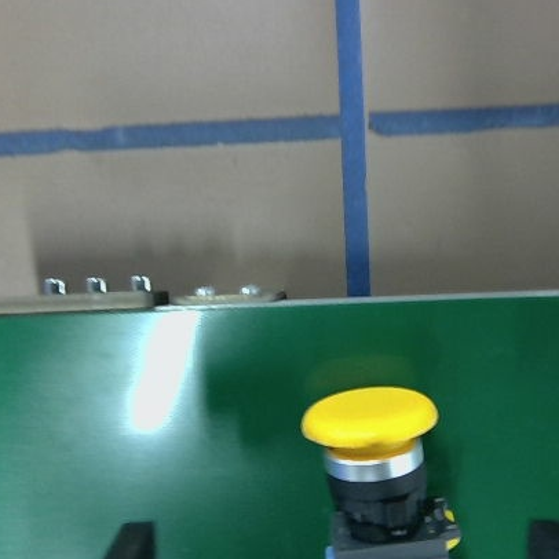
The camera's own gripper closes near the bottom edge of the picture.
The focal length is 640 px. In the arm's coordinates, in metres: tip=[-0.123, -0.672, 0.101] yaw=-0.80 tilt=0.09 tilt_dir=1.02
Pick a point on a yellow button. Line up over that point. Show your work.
Yellow button: at (375, 422)
Where the gripper would land: (342, 495)
Gap right in the image: about 0.010 m
Gap up in the image: about 0.022 m
Image right, in the arm's axes = (cos(yaw), sin(yaw)) = (cos(-0.80), sin(-0.80)) = (0.697, -0.717)
Image up, in the arm's axes = (-sin(yaw), cos(yaw)) = (0.717, 0.697)
Move = gap right * image right + gap up * image up = 0.010 * (0.697, -0.717) + 0.022 * (0.717, 0.697) = (0.023, 0.008) m
New position = tip + move = (-0.123, -0.672) + (0.023, 0.008) = (-0.100, -0.664) m
Distance to move = sqrt(0.023^2 + 0.008^2) = 0.024 m
Already lined up (within 0.02 m)? 0.024 >= 0.02, so no
